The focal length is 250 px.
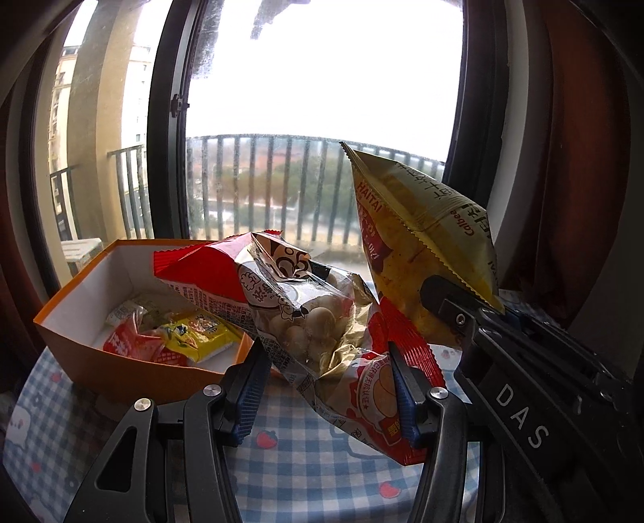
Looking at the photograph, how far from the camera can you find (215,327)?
1.007 ft

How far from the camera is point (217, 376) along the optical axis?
0.162 meters

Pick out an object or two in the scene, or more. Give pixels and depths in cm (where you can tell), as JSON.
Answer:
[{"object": "dark red curtain", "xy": [563, 161]}, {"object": "yellow bag", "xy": [418, 225], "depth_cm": 12.6}, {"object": "orange box", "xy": [120, 374]}]

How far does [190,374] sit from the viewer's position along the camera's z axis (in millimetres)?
160

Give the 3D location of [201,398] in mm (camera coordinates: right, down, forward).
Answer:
(-41, 39, 68)

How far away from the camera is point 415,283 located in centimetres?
13.3

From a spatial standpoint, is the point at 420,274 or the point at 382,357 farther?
the point at 420,274

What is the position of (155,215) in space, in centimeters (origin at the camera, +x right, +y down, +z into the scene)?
(-43.4, -16.7, 50.8)

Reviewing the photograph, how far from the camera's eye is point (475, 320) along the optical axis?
8.4cm

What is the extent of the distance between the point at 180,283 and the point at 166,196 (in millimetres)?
546

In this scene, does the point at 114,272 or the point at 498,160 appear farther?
the point at 498,160

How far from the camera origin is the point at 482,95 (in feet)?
1.349

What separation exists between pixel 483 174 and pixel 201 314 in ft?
2.300

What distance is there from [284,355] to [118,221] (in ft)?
8.669

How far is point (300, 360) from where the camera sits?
0.095 m

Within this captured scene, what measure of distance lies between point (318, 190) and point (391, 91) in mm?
330

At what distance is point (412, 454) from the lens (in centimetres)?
6.6

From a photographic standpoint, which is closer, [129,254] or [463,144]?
[129,254]
